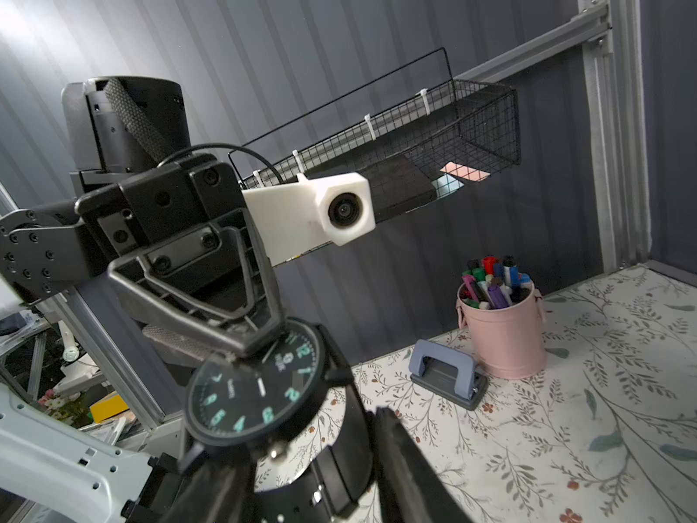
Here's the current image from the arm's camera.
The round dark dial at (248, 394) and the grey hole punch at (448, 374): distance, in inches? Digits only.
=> 18.0
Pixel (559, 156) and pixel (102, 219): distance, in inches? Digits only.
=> 26.0
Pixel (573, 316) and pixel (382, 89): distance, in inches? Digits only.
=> 17.9
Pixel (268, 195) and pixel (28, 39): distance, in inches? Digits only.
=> 24.0
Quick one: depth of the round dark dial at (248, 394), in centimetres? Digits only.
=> 7.2
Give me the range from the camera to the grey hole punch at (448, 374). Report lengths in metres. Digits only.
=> 0.473
